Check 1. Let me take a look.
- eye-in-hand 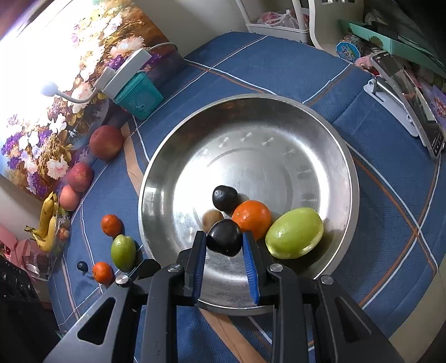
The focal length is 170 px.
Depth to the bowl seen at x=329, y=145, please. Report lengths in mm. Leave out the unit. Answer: 137
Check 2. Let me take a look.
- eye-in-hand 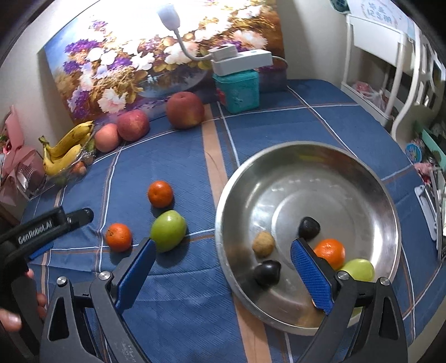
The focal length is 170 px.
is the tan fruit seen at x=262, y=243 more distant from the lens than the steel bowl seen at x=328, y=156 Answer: No
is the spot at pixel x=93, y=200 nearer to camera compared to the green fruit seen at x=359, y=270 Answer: No
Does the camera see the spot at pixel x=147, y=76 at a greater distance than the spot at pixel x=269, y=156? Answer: Yes
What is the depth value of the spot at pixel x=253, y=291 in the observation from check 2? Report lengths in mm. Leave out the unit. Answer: 143
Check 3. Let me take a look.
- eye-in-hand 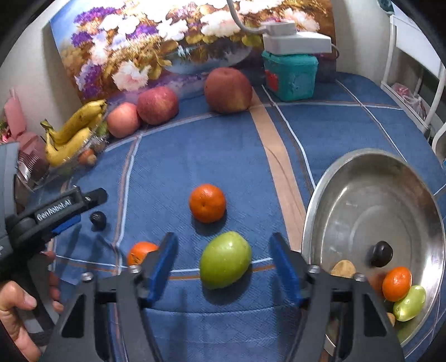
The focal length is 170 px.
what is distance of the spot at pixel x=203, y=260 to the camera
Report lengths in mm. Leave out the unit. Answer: 129
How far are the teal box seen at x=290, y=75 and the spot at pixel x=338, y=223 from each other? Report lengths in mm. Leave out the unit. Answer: 221
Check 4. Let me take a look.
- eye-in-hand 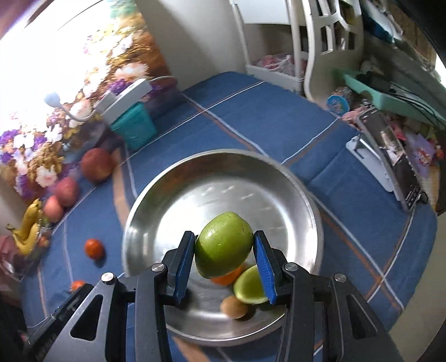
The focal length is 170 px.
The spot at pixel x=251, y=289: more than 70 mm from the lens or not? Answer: Yes
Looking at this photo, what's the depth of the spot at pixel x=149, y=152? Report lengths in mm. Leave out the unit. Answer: 315
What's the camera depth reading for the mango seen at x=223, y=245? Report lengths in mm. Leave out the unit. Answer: 106
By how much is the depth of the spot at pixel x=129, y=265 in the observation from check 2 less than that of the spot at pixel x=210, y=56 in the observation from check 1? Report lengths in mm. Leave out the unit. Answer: 239
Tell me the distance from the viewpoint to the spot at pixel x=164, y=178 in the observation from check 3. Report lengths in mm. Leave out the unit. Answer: 211
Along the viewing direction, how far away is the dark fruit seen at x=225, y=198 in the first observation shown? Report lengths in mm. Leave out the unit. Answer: 170
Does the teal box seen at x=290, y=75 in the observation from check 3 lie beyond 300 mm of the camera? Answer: No
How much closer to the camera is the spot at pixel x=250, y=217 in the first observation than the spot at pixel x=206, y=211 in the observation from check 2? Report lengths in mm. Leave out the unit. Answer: 77
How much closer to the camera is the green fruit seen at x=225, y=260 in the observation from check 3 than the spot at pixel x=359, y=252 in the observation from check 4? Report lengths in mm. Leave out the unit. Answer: 24
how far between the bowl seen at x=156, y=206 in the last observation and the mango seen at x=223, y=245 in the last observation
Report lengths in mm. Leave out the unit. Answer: 156
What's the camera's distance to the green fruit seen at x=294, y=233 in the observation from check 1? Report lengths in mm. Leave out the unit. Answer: 119
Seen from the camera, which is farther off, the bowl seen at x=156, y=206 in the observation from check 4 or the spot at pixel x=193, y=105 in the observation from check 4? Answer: spot at pixel x=193, y=105 in the observation from check 4
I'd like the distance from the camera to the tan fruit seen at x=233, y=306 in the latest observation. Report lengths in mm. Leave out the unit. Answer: 140
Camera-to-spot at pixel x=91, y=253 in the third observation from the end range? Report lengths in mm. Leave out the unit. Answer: 205
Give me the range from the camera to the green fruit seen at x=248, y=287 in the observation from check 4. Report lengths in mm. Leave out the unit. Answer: 137
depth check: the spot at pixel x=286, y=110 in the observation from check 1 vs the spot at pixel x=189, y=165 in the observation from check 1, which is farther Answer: spot at pixel x=189, y=165 in the observation from check 1
